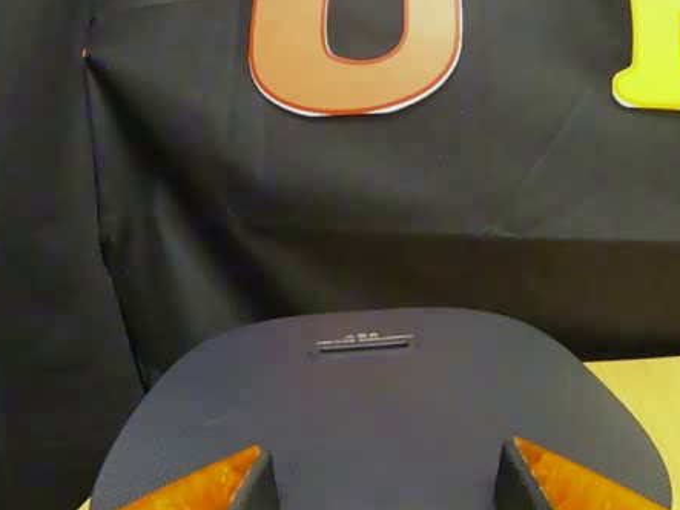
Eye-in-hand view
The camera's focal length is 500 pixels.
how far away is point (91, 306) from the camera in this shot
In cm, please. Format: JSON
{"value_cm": 67.7}

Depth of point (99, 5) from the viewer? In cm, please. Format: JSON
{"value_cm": 60.3}

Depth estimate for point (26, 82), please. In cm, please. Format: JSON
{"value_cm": 55.9}

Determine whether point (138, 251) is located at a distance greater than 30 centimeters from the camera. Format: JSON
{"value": true}

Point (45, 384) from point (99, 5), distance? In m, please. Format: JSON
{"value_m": 0.662}

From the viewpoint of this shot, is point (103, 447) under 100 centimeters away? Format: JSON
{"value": true}

